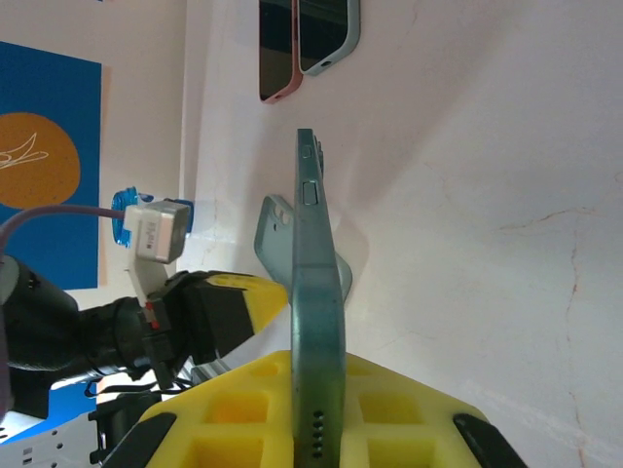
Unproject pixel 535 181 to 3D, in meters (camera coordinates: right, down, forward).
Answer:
(0.109, -0.025, 0.183)

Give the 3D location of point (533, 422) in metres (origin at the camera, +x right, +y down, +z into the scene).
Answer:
(0.108, 0.091, 0.183)

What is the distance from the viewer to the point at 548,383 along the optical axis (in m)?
0.178

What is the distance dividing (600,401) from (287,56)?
0.347 m

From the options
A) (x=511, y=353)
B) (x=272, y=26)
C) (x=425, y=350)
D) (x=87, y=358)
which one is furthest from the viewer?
(x=272, y=26)

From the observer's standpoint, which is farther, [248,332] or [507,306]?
[248,332]

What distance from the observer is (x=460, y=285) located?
21.7 cm

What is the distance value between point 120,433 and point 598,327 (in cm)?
48.7

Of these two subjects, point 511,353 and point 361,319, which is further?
point 361,319

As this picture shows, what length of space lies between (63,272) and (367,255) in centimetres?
63.5

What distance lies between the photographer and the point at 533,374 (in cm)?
18.3

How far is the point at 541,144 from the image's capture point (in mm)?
182

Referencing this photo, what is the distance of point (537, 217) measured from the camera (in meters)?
0.183

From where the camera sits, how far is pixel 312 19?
1.077 feet

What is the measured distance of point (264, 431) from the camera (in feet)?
0.206

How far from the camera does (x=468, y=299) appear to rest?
0.700 ft

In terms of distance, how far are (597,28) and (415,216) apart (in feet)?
0.414
